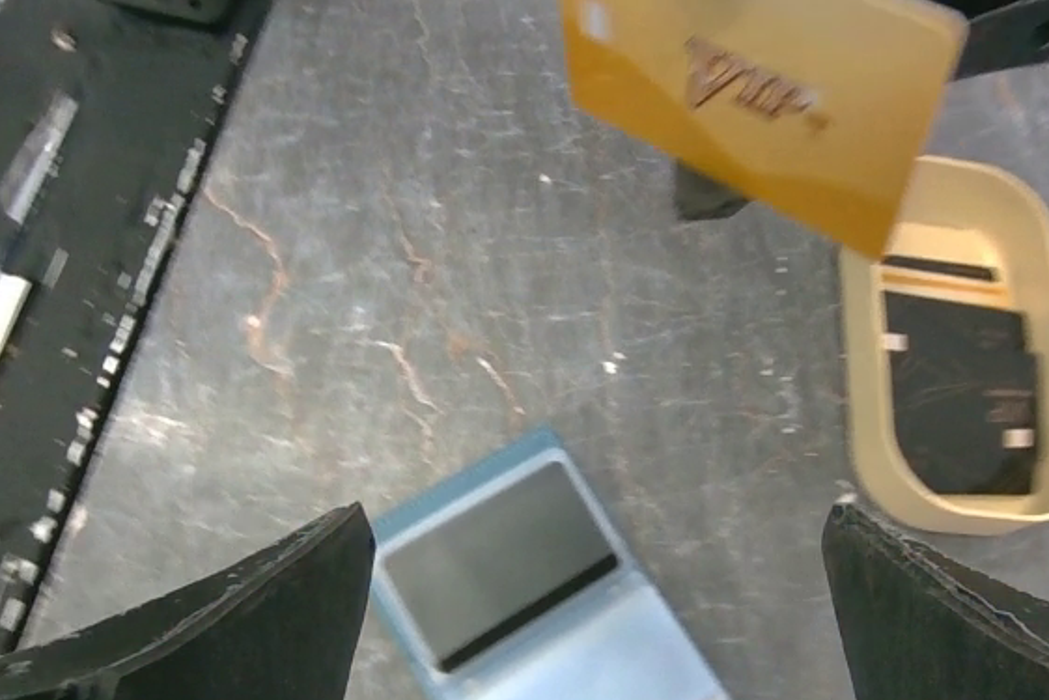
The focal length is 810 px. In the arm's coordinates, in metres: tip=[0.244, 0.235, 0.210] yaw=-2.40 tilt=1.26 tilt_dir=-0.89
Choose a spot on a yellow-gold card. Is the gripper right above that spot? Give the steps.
Yellow-gold card: at (775, 79)
Going straight down, the gripper lands at: (515, 641)
Gap right in the image: about 0.027 m
Gap up in the image: about 0.073 m
Image right, in the arm's axes = (cos(yaw), sin(yaw)) = (cos(-2.40), sin(-2.40)) = (-0.737, -0.675)
Image up, in the arm's axes = (-sin(yaw), cos(yaw)) = (0.675, -0.737)
Move = gap right * image right + gap up * image up = 0.027 * (-0.737, -0.675) + 0.073 * (0.675, -0.737) = (0.029, -0.072) m
New position = tip + move = (0.244, 0.235) + (0.029, -0.072) = (0.273, 0.163) m
Length of the move = sqrt(0.029^2 + (-0.072)^2) = 0.078 m
Lined up (within 0.02 m)? 0.078 >= 0.02, so no
